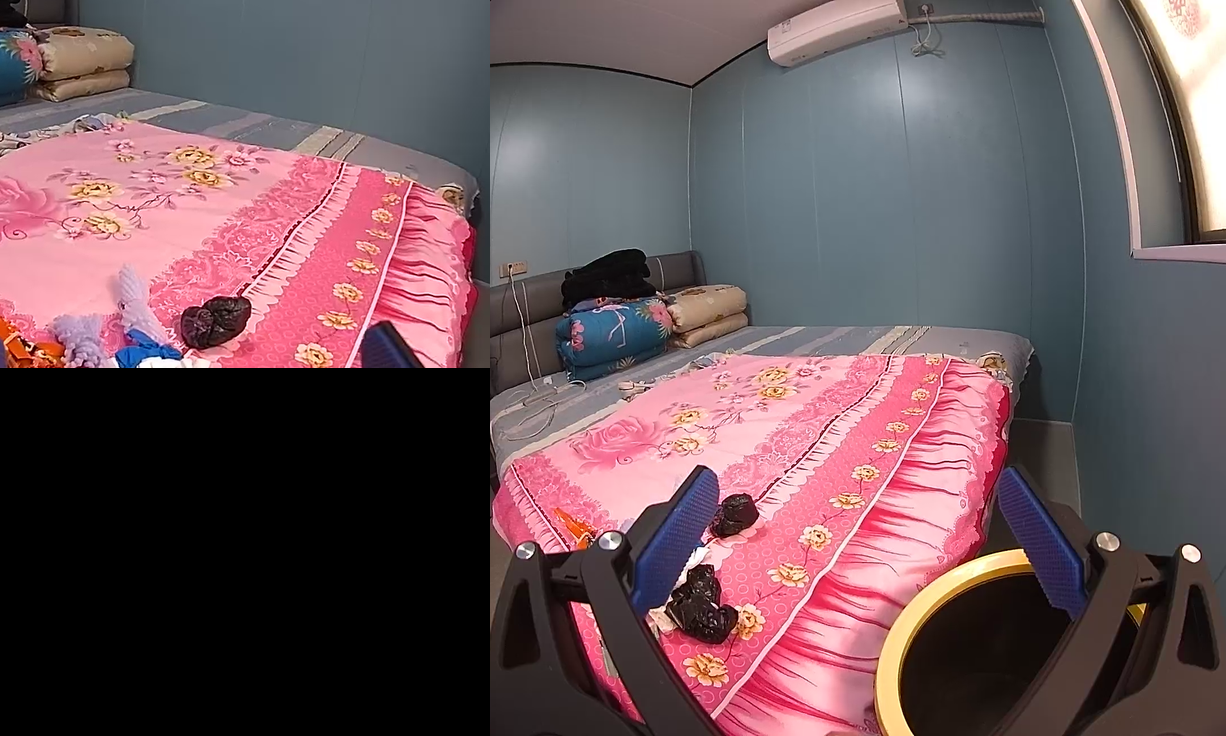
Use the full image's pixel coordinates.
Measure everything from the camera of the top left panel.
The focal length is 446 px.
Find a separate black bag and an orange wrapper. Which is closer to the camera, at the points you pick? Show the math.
Separate black bag: at (216, 321), depth ≈ 51.8 cm
Orange wrapper: at (23, 358), depth ≈ 39.6 cm
Comparison: 39.6 < 51.8
Closer to the camera: orange wrapper
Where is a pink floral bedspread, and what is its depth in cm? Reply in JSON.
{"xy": [67, 221], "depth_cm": 82.7}
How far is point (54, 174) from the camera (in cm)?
103.5
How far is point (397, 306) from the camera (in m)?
0.62
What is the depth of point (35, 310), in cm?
56.4
